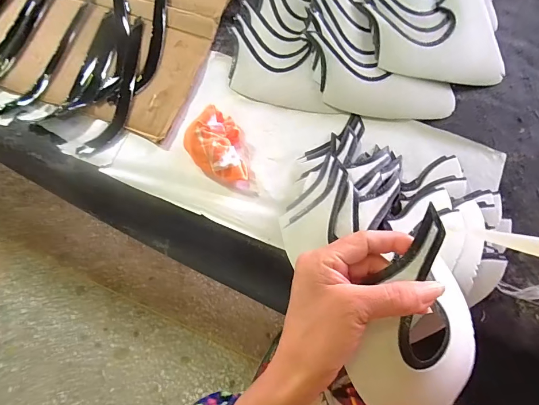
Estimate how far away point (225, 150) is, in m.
0.36
